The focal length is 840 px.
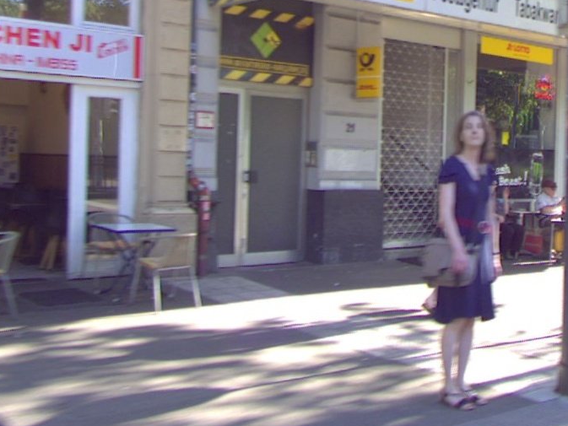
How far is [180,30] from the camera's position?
9722 millimetres

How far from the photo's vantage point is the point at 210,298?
8.74 metres

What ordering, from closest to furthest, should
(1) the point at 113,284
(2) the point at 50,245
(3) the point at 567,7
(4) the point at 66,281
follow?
(3) the point at 567,7, (1) the point at 113,284, (4) the point at 66,281, (2) the point at 50,245

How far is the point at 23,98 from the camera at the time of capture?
14.2 meters

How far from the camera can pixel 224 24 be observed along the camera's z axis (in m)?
10.5

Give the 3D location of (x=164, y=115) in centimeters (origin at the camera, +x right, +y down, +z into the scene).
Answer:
(-135, -108, 971)

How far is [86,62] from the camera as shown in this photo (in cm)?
934

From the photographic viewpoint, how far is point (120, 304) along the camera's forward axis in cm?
836

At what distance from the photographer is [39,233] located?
1098 centimetres

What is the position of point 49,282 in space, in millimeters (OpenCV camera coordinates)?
(-2486, 702, 9361)

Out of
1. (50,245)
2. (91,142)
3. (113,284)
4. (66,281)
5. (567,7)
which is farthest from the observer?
(91,142)

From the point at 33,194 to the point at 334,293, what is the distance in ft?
15.6

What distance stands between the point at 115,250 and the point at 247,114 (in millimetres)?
2692

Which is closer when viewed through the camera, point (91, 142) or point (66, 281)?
point (66, 281)

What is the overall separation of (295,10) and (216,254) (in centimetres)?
328

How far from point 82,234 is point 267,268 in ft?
7.73

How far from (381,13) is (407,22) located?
23.2 inches

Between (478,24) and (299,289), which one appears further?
(478,24)

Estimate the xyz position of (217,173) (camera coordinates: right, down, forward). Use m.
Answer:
(-0.82, -0.48, 10.72)

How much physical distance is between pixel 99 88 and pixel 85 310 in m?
2.70

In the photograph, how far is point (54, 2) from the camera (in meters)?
13.0

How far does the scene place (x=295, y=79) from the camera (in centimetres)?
1109
